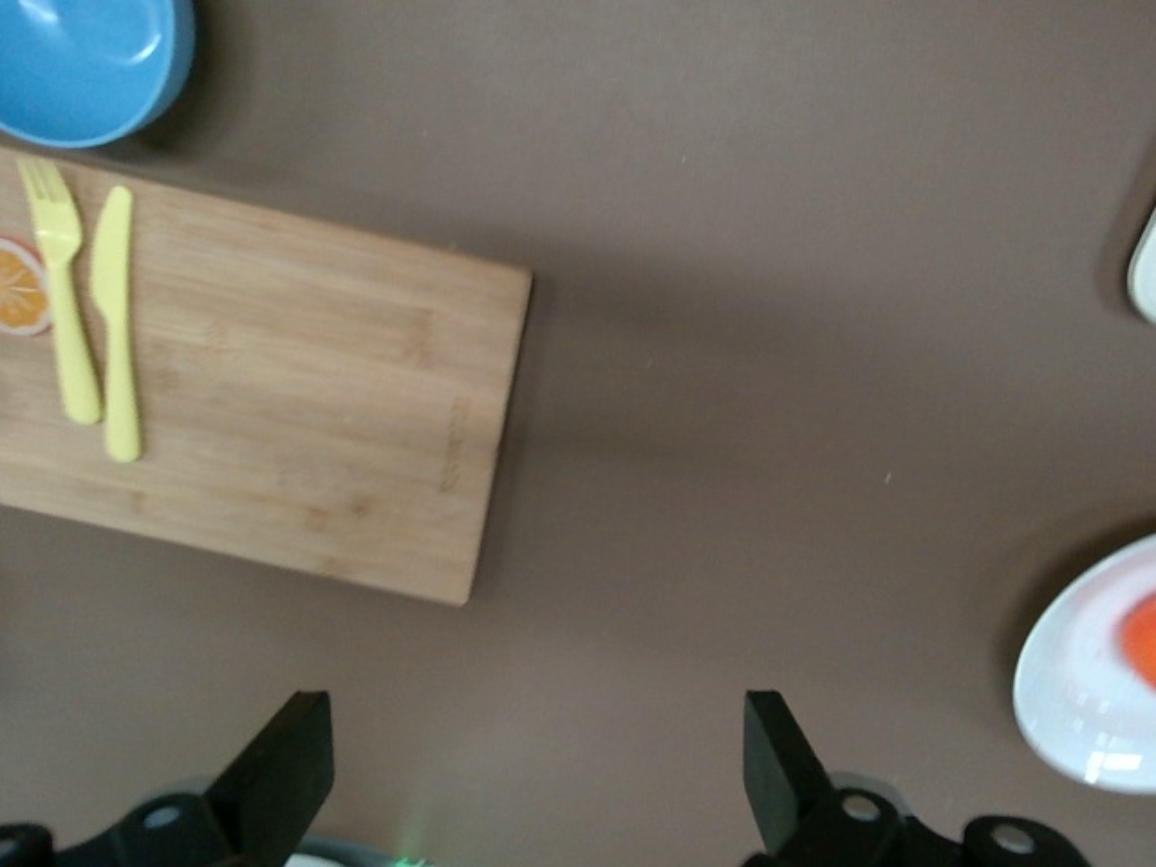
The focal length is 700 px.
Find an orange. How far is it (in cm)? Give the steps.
Pixel: (26, 315)
Endpoints: (25, 248), (25, 335)
Size in pixels = 335 − 248 = 87 px
True size ≈ 5.3 cm
Distance = focal length × true size ÷ size in pixels = 700 × 5.3 ÷ 87 = 42.6 cm
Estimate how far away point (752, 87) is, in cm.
37.2
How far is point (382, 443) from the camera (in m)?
0.448
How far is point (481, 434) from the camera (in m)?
0.442
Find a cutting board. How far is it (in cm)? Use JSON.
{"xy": [327, 365], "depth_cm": 42.8}
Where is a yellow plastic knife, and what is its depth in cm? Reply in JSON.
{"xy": [114, 226], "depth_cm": 39.6}
